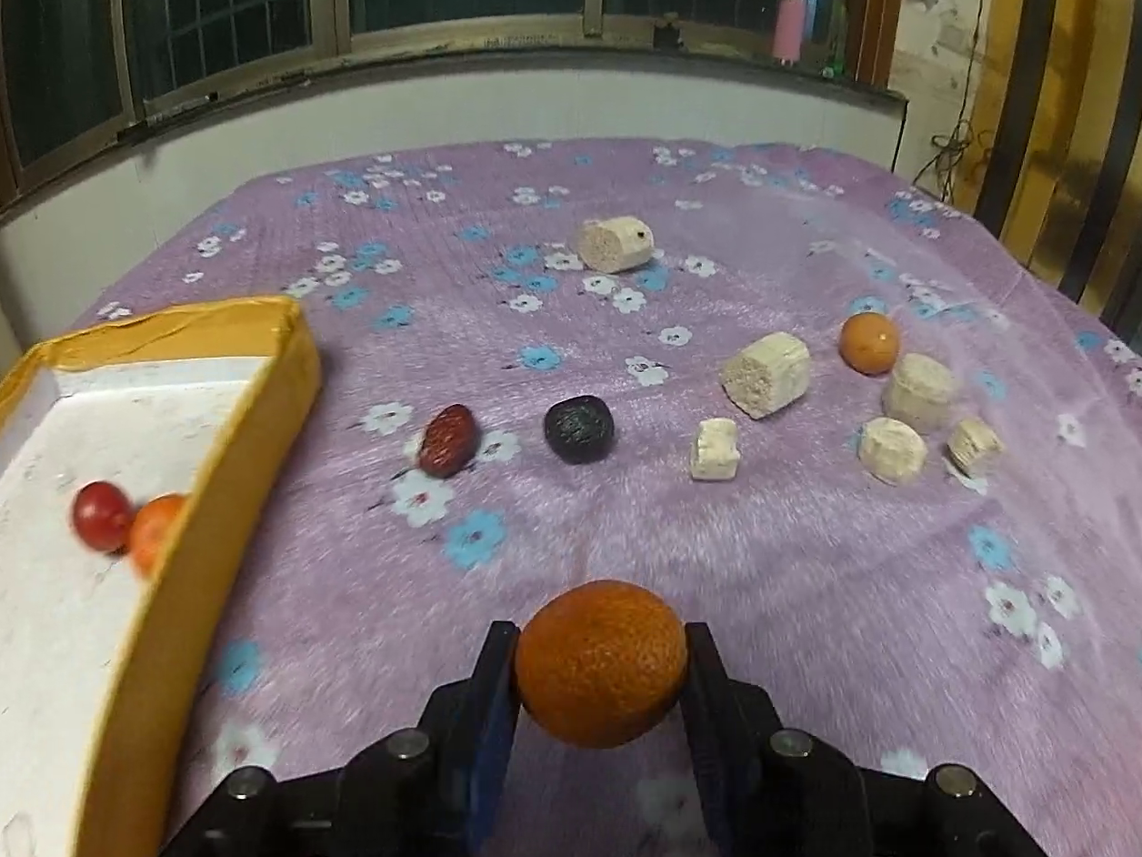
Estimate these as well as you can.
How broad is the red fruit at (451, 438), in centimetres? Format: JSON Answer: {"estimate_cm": 2.6}
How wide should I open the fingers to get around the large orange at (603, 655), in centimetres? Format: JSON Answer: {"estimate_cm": 3.3}
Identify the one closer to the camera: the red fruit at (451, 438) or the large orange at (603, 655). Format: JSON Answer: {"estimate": "large orange"}
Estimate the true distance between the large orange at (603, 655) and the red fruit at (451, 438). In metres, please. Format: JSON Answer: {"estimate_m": 0.120}
